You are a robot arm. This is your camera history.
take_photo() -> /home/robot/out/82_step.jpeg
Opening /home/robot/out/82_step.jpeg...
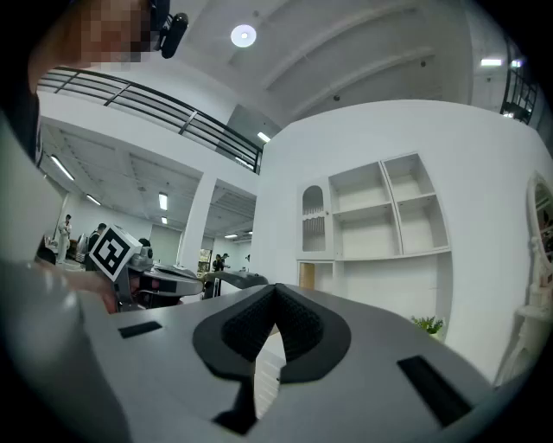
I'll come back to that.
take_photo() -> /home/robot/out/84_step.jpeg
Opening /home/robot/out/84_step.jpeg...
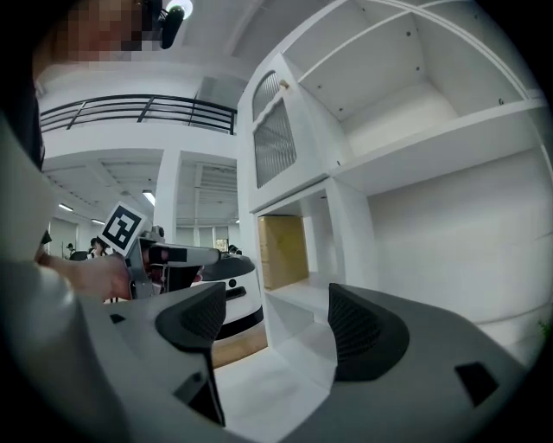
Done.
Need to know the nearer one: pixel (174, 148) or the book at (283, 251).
The book at (283, 251)
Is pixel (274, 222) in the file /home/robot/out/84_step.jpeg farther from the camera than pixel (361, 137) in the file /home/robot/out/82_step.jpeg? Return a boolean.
False
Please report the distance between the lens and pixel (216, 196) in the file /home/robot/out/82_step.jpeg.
2.60 metres
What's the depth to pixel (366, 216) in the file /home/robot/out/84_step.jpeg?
0.31 metres
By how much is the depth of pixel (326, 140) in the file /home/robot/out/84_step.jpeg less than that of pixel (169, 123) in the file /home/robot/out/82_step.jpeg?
1.27 metres
